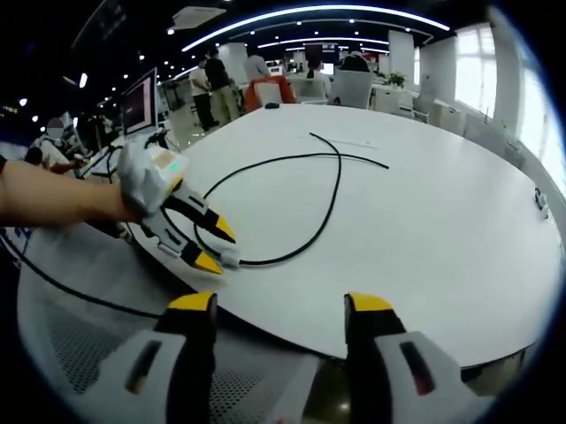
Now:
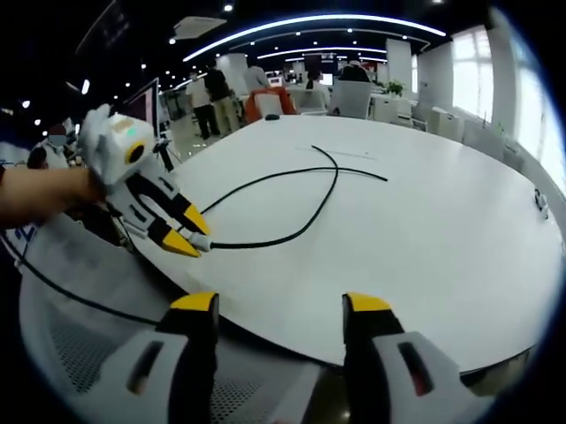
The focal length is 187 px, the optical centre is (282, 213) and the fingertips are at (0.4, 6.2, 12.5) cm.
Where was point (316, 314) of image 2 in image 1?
[318, 309]
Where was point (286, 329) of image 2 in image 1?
[289, 323]
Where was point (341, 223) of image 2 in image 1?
[344, 211]
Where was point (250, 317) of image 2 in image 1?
[253, 311]
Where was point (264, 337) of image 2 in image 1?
[266, 330]
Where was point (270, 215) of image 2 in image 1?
[270, 201]
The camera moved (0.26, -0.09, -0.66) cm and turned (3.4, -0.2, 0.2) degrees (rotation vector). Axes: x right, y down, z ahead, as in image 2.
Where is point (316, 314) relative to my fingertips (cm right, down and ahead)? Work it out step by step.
Same point in image 1: (318, 309)
Lens distortion: too large to triangulate
Estimated depth ≈ 21.9 cm
Right of the camera ≈ 4.4 cm
Down from the camera ≈ 13.5 cm
Offset = (right, down, depth) - fingertips = (4.4, 13.5, 21.9) - (0.4, 6.2, 12.5) = (4.0, 7.3, 9.4) cm
Between the fingers? no
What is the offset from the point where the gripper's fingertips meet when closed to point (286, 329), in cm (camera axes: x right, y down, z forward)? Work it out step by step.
Same point in image 1: (289, 323)
Lens distortion: too large to triangulate
Estimated depth ≈ 20.8 cm
Right of the camera ≈ 0.5 cm
Down from the camera ≈ 15.0 cm
Offset = (right, down, depth) - fingertips = (0.5, 15.0, 20.8) - (0.4, 6.2, 12.5) = (0.1, 8.8, 8.3) cm
Between the fingers? no
